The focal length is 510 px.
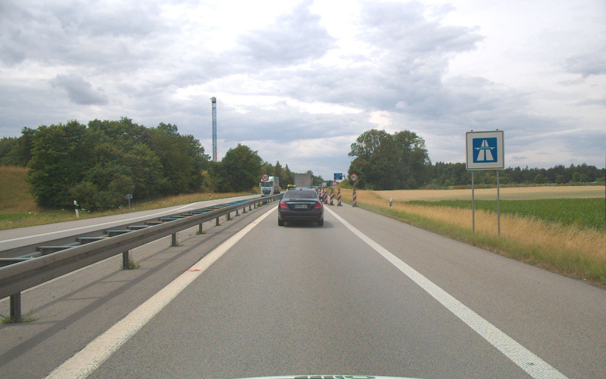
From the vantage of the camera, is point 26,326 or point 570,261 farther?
point 570,261

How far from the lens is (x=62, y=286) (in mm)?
8327

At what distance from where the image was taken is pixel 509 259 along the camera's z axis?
36.1 ft

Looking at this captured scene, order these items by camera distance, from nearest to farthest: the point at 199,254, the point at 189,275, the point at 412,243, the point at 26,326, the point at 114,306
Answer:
the point at 26,326 < the point at 114,306 < the point at 189,275 < the point at 199,254 < the point at 412,243

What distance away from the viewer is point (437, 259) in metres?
10.8

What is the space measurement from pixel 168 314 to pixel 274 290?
75.7 inches

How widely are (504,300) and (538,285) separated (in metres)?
1.50

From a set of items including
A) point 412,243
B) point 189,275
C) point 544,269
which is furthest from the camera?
point 412,243

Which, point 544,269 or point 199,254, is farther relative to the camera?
point 199,254

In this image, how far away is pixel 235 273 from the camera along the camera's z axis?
901 centimetres

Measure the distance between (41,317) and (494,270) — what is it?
7449mm

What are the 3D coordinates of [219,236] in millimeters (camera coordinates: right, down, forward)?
(-2752, 1475, 15834)

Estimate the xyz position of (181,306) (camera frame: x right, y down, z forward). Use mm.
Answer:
(-1610, 1445, 6464)

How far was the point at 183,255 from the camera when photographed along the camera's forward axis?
11438 mm

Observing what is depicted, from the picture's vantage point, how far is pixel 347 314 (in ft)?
20.0

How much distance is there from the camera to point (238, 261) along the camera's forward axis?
410 inches

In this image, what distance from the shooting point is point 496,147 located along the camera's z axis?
1728 centimetres

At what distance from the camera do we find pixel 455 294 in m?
7.27

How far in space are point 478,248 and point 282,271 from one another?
19.9 feet

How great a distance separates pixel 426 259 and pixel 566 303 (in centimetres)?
415

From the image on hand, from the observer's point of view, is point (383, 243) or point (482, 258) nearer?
point (482, 258)

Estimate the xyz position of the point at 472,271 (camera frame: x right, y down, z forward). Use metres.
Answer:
(3.01, 1.48, 9.35)

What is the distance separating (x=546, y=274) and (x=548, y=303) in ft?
7.89
